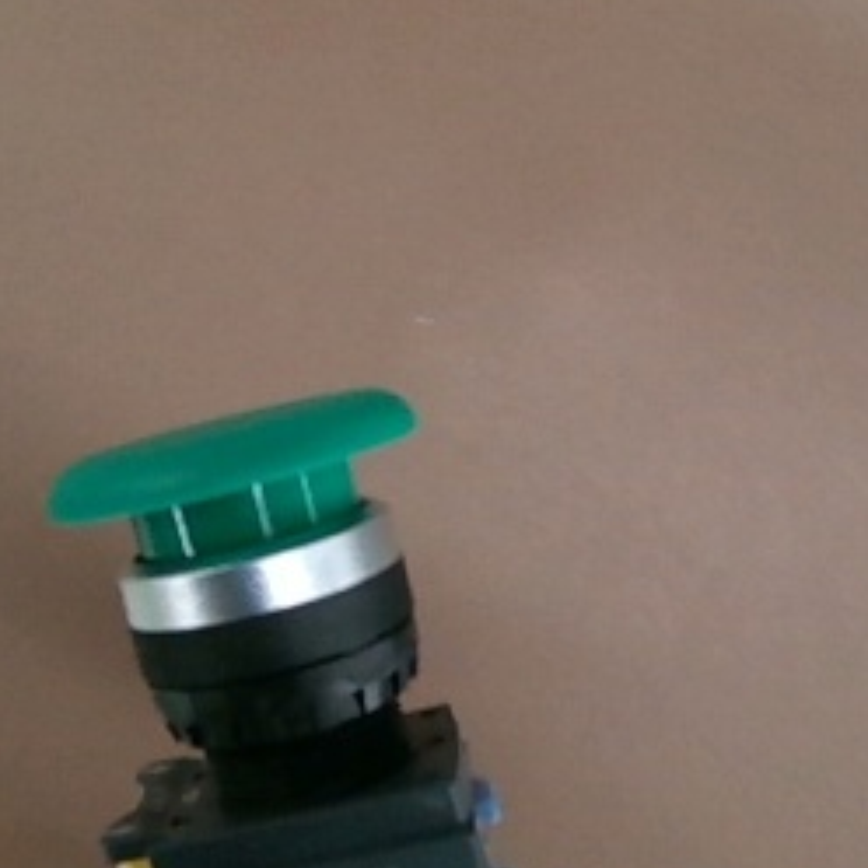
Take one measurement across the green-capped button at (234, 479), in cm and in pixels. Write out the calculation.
True span: about 1.4 cm
Opposite edges: (221, 418), (251, 551)
Span in pixels = sqrt((251 - 221)^2 + (551 - 418)^2) = 136 px
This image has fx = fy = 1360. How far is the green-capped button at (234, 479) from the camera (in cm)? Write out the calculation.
Depth = focal length * true span / span in pixels = 1360 * 1.4 / 136 = 14.0 cm
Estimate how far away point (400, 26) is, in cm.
41.9
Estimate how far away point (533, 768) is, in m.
0.412
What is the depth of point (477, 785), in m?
0.153
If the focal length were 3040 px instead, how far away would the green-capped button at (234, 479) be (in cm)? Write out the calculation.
Depth = focal length * true span / span in pixels = 3040 * 1.4 / 136 = 31.3 cm
